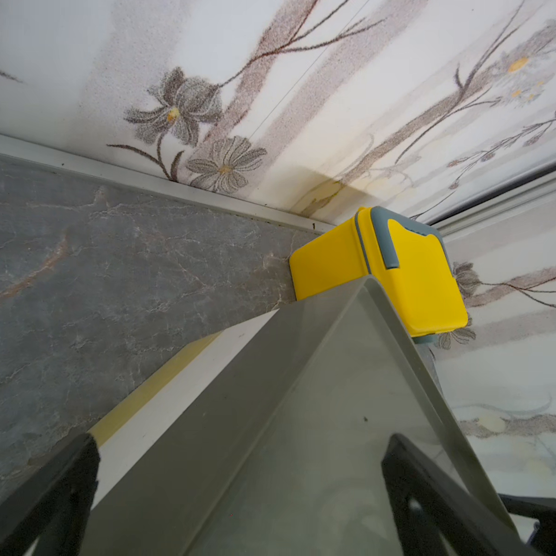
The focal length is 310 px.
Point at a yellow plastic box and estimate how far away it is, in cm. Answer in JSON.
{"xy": [378, 244], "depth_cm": 36.8}
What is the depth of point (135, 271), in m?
0.32
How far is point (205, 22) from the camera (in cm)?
25.5
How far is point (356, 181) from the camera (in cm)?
53.8
